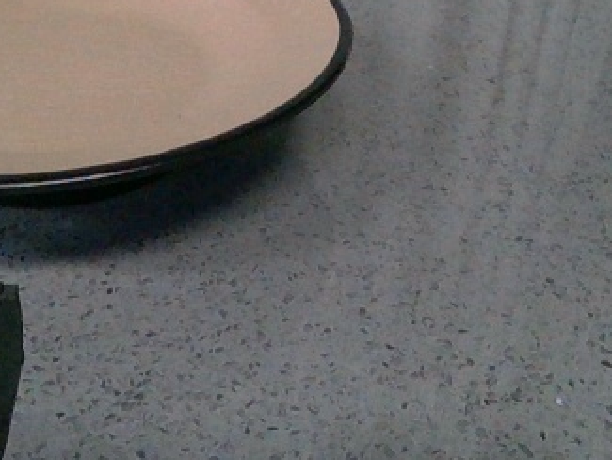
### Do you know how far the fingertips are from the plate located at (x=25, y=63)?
~24.5cm.

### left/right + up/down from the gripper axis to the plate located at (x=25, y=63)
10.3cm to the left; 6.2cm down.

